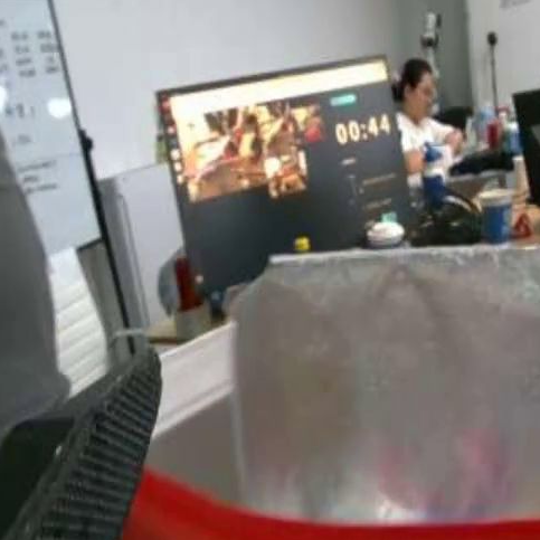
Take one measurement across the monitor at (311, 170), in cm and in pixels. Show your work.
Physical size ~ 57.8 cm
Edges: (177, 193), (401, 155)
Size in pixels = sqrt((401 - 177)**2 + (193 - 155)**2) = 227 px
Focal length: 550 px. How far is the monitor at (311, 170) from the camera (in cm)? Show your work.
Distance from the camera = focal length * physical size / size in pixels = 550 * 57.8 / 227 = 140.0 cm
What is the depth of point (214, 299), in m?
1.27
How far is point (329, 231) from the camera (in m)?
1.37
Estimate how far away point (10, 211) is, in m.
0.84
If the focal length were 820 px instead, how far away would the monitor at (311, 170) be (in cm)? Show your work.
Distance from the camera = focal length * physical size / size in pixels = 820 * 57.8 / 227 = 208.8 cm
